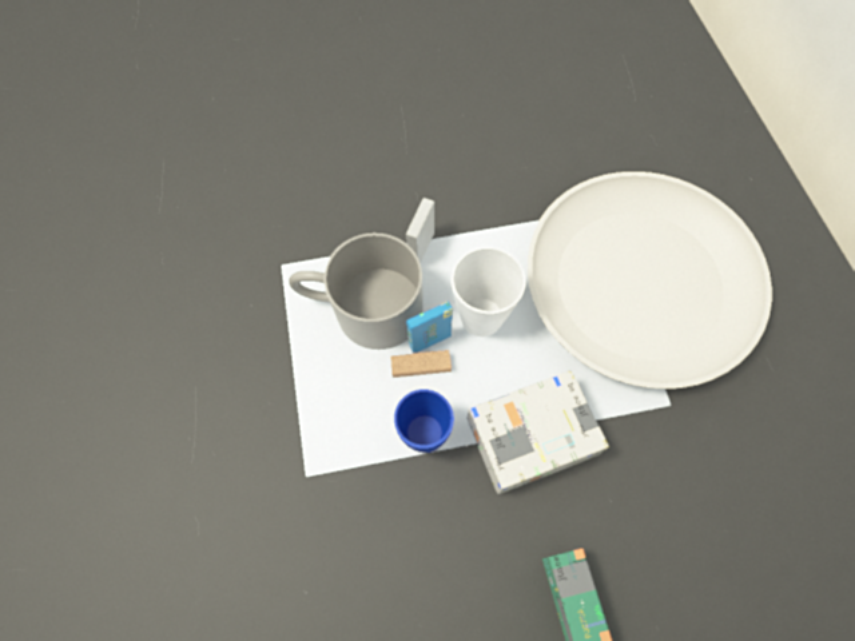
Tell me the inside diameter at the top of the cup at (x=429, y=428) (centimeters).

4.4

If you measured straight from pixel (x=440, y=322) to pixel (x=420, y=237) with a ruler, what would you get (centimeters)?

8.7

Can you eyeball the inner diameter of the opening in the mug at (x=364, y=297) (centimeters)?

8.0

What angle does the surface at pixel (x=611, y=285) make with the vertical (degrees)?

90

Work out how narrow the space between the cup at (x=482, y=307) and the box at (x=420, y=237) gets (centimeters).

5.3

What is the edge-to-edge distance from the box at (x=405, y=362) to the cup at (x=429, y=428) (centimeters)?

3.5

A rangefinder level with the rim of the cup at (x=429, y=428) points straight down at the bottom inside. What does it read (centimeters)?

5.5

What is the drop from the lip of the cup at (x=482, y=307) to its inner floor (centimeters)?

7.9

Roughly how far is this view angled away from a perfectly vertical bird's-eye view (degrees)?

23

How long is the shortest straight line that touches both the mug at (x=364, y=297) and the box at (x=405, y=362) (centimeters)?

1.1

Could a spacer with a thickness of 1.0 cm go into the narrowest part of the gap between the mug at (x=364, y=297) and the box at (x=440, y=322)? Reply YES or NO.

NO

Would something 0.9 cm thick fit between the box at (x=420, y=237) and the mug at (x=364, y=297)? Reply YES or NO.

YES

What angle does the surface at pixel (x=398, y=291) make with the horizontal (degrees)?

0

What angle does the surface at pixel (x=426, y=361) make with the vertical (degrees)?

90

